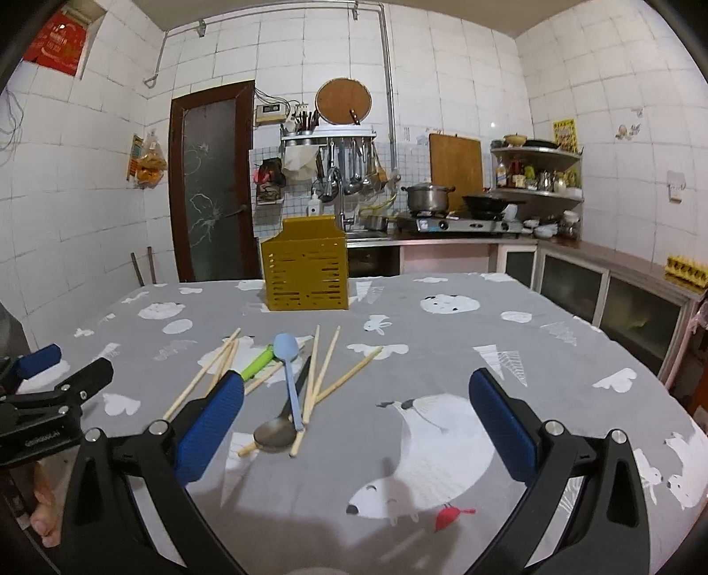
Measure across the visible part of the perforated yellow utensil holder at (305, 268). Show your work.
Real size ≈ 15.4 cm
Edges: (262, 265), (347, 261)
Apparent size = √((347 - 262)² + (265 - 261)²) = 85 px
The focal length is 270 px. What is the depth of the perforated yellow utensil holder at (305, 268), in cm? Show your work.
Depth = focal length · real size / apparent size = 270 · 15.4 / 85 = 48.9 cm
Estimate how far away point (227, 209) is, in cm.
163.7
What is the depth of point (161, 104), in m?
1.27
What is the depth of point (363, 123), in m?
1.57
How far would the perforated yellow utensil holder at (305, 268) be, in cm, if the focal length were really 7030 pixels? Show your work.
Depth = focal length · real size / apparent size = 7030 · 15.4 / 85 = 1273.7 cm
